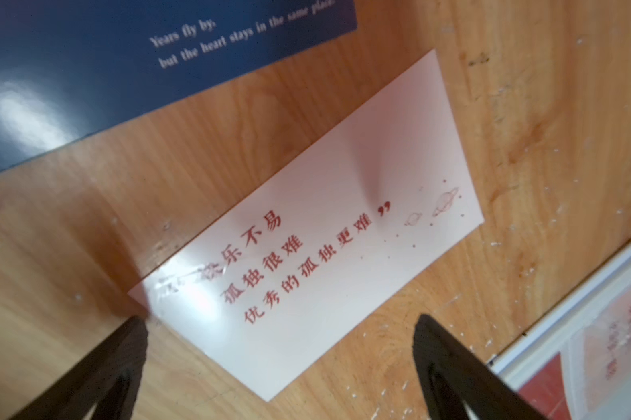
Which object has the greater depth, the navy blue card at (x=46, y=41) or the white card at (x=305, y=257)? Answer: the white card
